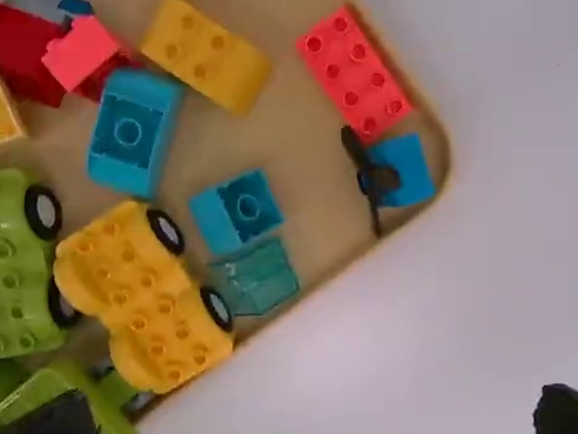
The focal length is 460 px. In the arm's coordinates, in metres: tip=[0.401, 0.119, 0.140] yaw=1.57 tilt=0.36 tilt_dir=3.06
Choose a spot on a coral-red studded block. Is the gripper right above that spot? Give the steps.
Coral-red studded block: at (337, 52)
Where the gripper would land: (307, 278)
Error right in the image ≈ 0.016 m
Error up in the image ≈ 0.118 m
Image right, in the arm's axes = (cos(yaw), sin(yaw)) = (cos(1.57), sin(1.57)) = (0.001, 1.000)
Image up, in the arm's axes = (-sin(yaw), cos(yaw)) = (-1.000, 0.001)
Move = error right · image right + error up · image up = 0.016 · (0.001, 1.000) + 0.118 · (-1.000, 0.001) = (-0.118, 0.016) m
New position = tip + move = (0.401, 0.119) + (-0.118, 0.016) = (0.283, 0.135) m
Distance to move = √((-0.118)² + 0.016²) = 0.119 m
Lined up (within 0.02 m)? 0.119 ≥ 0.02, so no
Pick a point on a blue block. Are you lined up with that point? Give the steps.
Blue block: at (136, 122)
Where the gripper would land: (307, 278)
Error right in the image ≈ -0.084 m
Error up in the image ≈ 0.082 m
Image right, in the arm's axes = (cos(yaw), sin(yaw)) = (cos(1.57), sin(1.57)) = (0.001, 1.000)
Image up, in the arm's axes = (-sin(yaw), cos(yaw)) = (-1.000, 0.001)
Move = error right · image right + error up · image up = -0.084 · (0.001, 1.000) + 0.082 · (-1.000, 0.001) = (-0.082, -0.084) m
New position = tip + move = (0.401, 0.119) + (-0.082, -0.084) = (0.319, 0.035) m
Distance to move = √((-0.082)² + (-0.084)²) = 0.117 m
Lined up (within 0.02 m)? 0.117 ≥ 0.02, so no
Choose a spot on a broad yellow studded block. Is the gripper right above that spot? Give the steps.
Broad yellow studded block: at (215, 61)
Where the gripper would land: (307, 278)
Error right in the image ≈ -0.044 m
Error up in the image ≈ 0.111 m
Image right, in the arm's axes = (cos(yaw), sin(yaw)) = (cos(1.57), sin(1.57)) = (0.001, 1.000)
Image up, in the arm's axes = (-sin(yaw), cos(yaw)) = (-1.000, 0.001)
Move = error right · image right + error up · image up = -0.044 · (0.001, 1.000) + 0.111 · (-1.000, 0.001) = (-0.111, -0.044) m
New position = tip + move = (0.401, 0.119) + (-0.111, -0.044) = (0.290, 0.075) m
Distance to move = √((-0.111)² + (-0.044)²) = 0.119 m
Lined up (within 0.02 m)? 0.119 ≥ 0.02, so no
